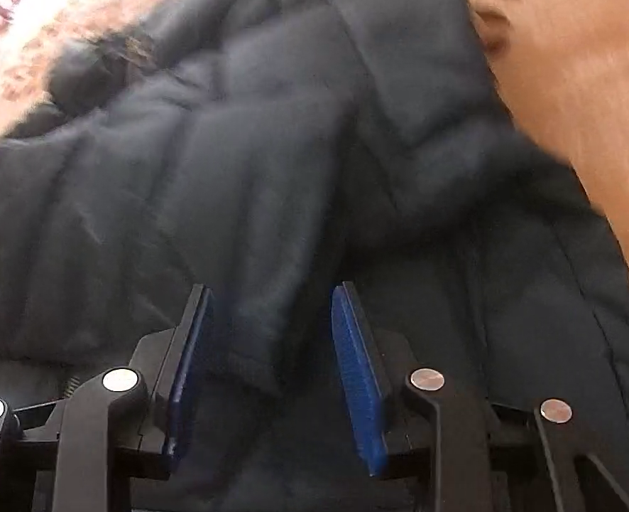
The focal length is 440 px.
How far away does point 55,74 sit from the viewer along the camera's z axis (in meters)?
0.37

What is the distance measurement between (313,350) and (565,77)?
221 mm

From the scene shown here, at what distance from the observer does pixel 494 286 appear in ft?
0.59

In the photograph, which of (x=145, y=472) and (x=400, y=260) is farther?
(x=400, y=260)

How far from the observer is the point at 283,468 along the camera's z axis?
0.555 feet

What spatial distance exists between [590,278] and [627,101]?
0.13 metres

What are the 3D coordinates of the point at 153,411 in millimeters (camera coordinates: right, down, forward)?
(-29, 30, 76)

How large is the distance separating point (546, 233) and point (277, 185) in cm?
13.1

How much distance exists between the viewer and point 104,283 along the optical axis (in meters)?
0.22

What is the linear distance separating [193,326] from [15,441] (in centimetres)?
5.0

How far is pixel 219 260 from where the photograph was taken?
0.21m

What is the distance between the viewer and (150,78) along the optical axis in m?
0.33

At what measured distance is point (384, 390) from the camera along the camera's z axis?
83mm

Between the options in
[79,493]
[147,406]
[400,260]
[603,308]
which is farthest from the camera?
[400,260]

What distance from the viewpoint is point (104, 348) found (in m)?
0.22

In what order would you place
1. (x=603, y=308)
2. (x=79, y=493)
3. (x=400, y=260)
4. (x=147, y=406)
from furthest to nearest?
(x=400, y=260) → (x=603, y=308) → (x=147, y=406) → (x=79, y=493)

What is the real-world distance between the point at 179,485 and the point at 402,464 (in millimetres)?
141

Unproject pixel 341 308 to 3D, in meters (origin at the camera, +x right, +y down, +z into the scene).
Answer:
(0.007, 0.013, 0.111)

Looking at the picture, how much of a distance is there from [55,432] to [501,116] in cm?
22.5

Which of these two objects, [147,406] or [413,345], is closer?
[147,406]

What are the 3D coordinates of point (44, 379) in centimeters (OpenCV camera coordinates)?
(-15.9, 8.0, 22.2)

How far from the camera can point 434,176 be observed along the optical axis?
19.2 cm

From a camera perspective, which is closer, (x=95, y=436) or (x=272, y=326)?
(x=95, y=436)
